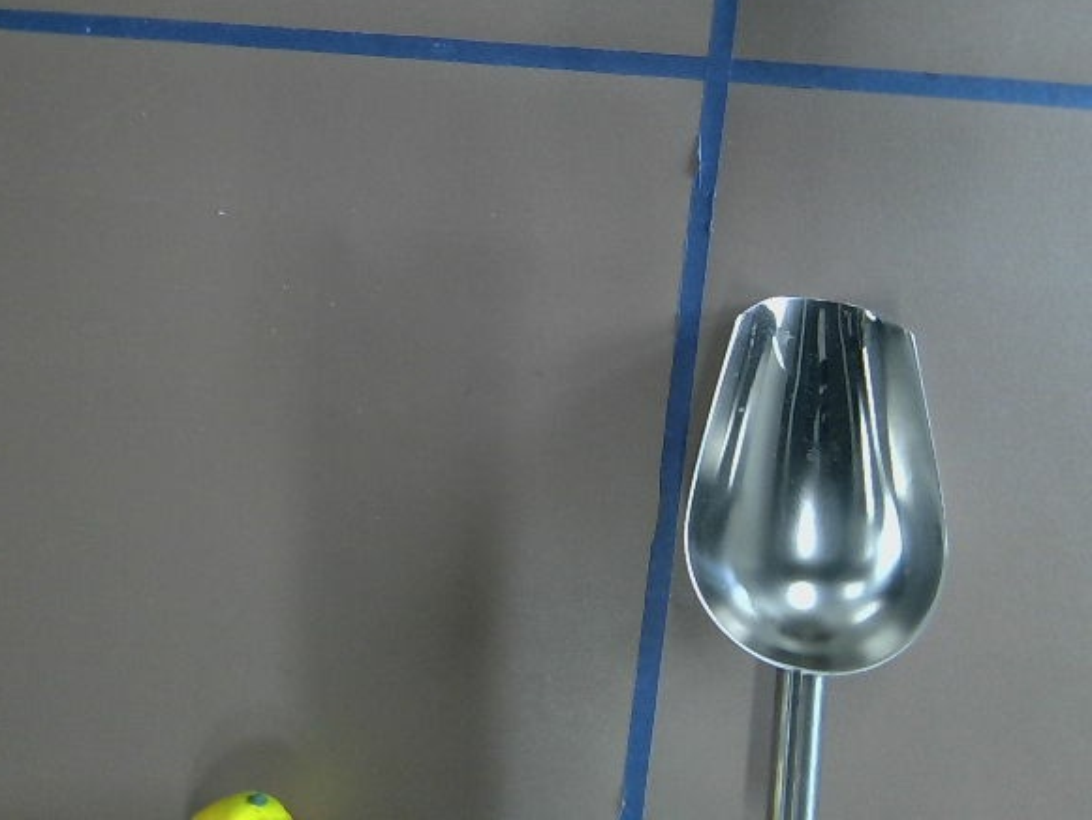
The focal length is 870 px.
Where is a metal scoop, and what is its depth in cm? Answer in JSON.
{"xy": [814, 510], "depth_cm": 35.1}
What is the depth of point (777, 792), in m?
0.369
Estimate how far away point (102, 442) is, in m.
0.404
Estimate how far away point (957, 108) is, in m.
0.364
